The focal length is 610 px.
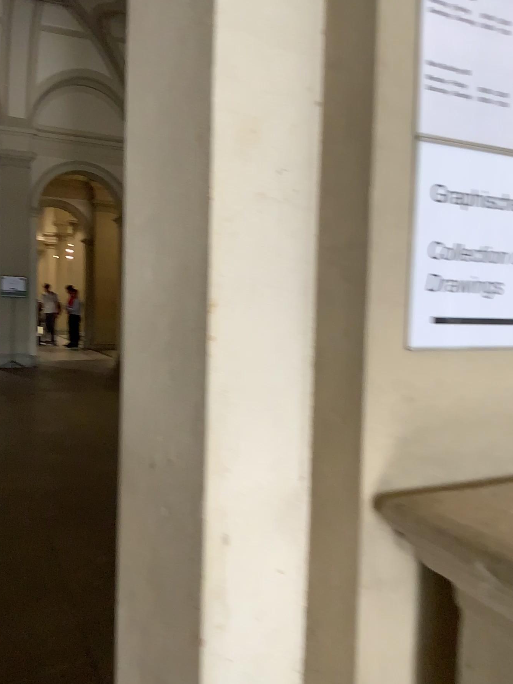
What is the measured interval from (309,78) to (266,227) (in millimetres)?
252

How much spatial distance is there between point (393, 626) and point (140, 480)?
20.0 inches

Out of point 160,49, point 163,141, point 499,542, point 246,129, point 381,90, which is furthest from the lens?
point 163,141

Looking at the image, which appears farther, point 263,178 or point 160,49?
point 160,49

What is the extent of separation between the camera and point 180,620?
3.21 ft

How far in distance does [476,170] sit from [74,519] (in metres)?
3.29

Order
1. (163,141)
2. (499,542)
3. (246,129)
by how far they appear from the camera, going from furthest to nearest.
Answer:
(163,141), (246,129), (499,542)

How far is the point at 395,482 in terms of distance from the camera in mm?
888

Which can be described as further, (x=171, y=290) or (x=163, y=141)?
(x=163, y=141)

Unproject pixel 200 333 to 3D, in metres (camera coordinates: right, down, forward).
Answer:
(-0.09, -0.01, 0.95)

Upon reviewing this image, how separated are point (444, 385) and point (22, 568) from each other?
2.66 m

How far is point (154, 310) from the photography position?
3.70 ft

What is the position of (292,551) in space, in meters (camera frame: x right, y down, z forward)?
(0.06, 0.33, 0.97)

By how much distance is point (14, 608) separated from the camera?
256 centimetres

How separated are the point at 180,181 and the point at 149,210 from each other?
0.67ft

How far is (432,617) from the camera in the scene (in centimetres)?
84

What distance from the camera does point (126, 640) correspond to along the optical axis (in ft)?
4.07

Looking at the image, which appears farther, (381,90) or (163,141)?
(163,141)

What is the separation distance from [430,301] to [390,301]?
8 cm

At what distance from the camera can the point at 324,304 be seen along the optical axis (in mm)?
895

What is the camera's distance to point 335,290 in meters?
0.90

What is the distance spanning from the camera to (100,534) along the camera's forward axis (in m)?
3.35

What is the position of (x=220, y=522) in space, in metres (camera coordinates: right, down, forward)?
(-0.06, 0.29, 0.97)
